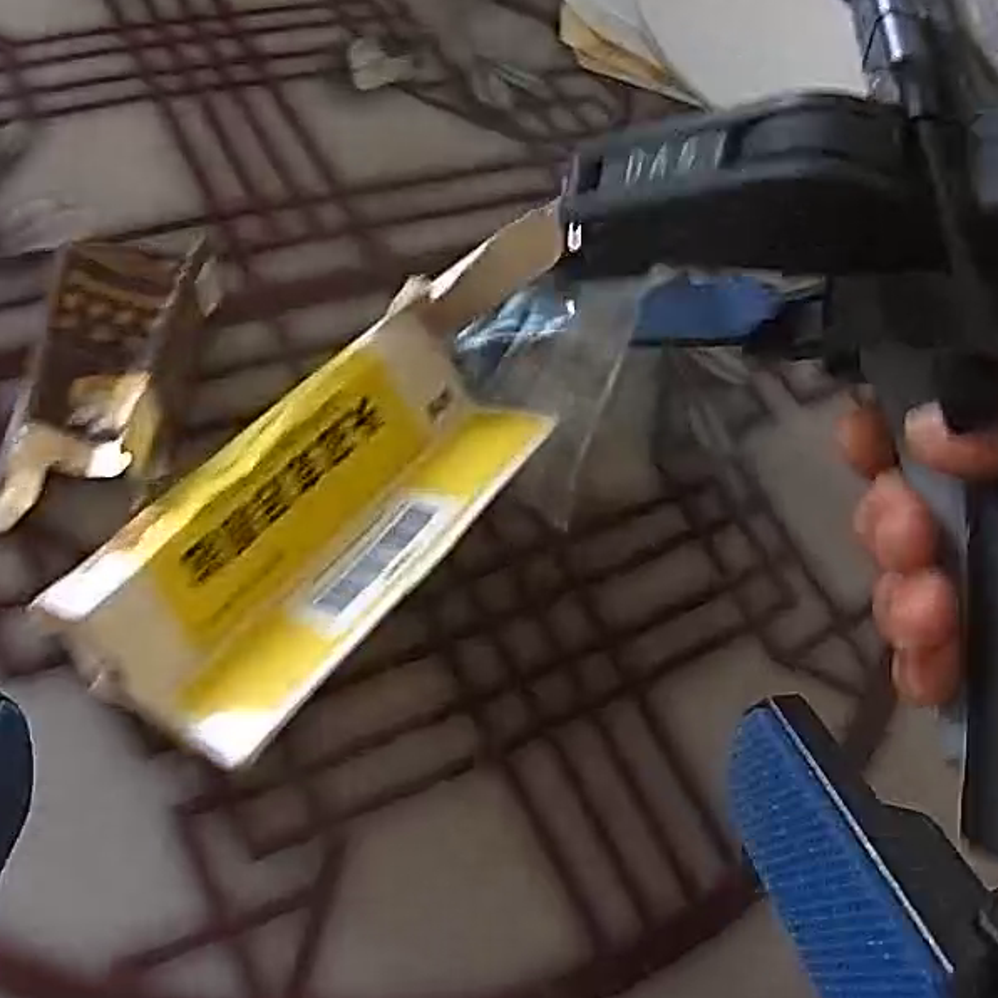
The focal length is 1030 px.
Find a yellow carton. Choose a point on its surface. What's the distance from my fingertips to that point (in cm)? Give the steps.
Where the fingertips would meet: at (373, 681), depth ≈ 13.1 cm
Yellow carton: at (211, 615), depth ≈ 21.1 cm
Ahead = object depth − fingertip depth = 21.1 − 13.1 = 8.0 cm
Right of the fingertips ≈ -3.4 cm
Down from the fingertips ≈ 0.8 cm
Total distance = √(ahead² + right² + down²) = √(8.0² + (-3.4)² + 0.8²) = 8.7 cm
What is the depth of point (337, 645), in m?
0.209
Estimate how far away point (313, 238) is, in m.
0.332
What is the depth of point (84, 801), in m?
0.217
